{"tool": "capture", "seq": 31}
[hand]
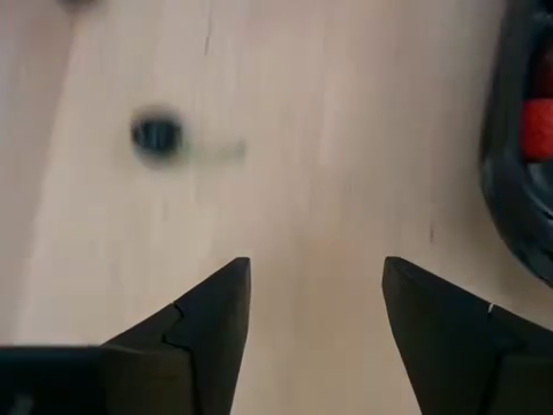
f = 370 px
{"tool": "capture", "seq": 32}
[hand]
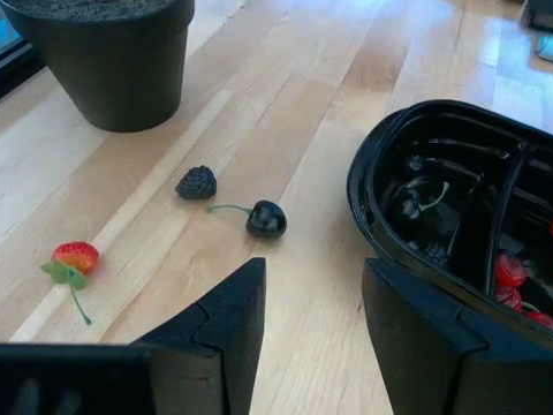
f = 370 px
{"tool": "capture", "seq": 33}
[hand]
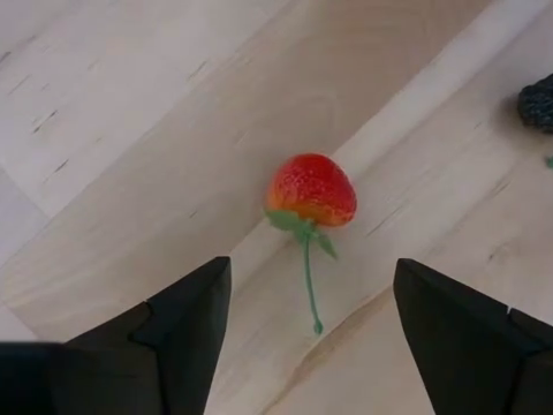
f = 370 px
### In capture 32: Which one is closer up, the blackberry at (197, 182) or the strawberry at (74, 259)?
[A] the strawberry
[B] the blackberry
[A] the strawberry

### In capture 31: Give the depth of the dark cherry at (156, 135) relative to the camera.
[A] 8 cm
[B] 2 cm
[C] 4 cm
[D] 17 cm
[D] 17 cm

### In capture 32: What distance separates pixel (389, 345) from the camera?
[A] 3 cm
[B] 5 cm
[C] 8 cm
[C] 8 cm

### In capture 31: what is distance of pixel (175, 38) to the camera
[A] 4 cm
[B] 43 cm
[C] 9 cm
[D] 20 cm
[D] 20 cm

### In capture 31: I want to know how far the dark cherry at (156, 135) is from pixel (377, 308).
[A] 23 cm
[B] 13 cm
[B] 13 cm

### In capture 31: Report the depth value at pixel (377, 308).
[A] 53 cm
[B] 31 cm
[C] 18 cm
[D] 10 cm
[C] 18 cm

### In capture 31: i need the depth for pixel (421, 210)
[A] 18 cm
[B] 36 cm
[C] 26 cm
[A] 18 cm

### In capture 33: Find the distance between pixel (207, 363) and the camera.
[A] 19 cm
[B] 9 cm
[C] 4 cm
[B] 9 cm

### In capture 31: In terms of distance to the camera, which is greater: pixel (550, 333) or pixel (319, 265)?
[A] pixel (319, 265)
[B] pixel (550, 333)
[A] pixel (319, 265)

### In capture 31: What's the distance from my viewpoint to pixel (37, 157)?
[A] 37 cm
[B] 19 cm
[B] 19 cm

